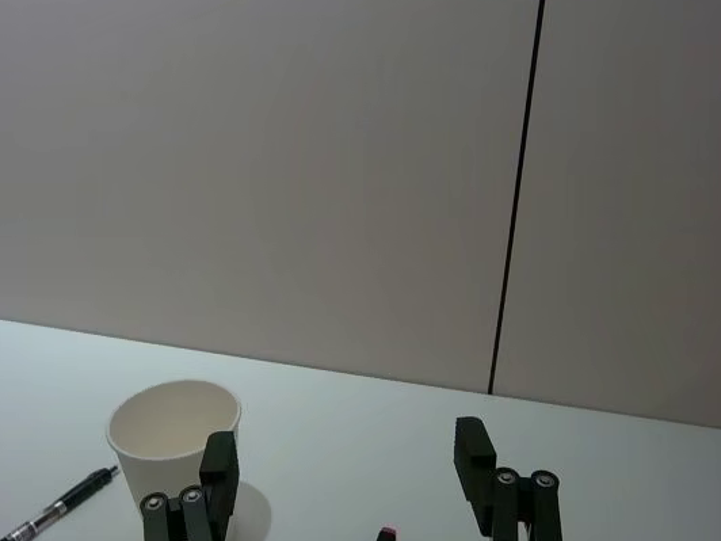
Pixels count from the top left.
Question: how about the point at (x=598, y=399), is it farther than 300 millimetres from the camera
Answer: yes

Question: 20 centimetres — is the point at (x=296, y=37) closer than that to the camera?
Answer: no

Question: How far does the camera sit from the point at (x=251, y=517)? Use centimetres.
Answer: 42 centimetres

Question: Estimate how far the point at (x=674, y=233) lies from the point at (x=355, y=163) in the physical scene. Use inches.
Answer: 11 inches

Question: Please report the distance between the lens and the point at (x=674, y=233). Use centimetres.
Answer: 47 centimetres

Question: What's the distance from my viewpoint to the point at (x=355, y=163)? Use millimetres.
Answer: 512 millimetres

